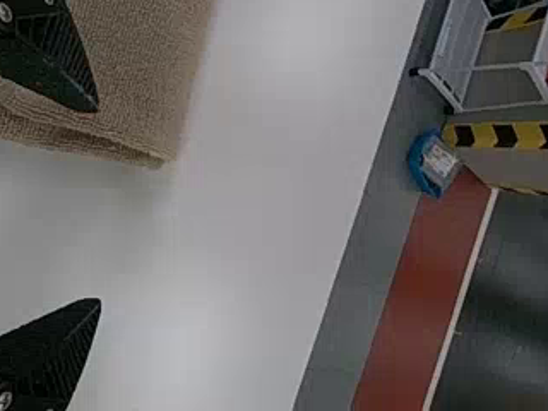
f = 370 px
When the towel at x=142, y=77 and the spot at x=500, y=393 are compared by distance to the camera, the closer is the towel at x=142, y=77.
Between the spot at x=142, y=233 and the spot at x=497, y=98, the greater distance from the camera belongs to the spot at x=497, y=98.
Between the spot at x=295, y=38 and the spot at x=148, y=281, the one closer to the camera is the spot at x=148, y=281.
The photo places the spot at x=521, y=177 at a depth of 220.4 cm.
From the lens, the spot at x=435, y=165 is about 188.9 cm away.
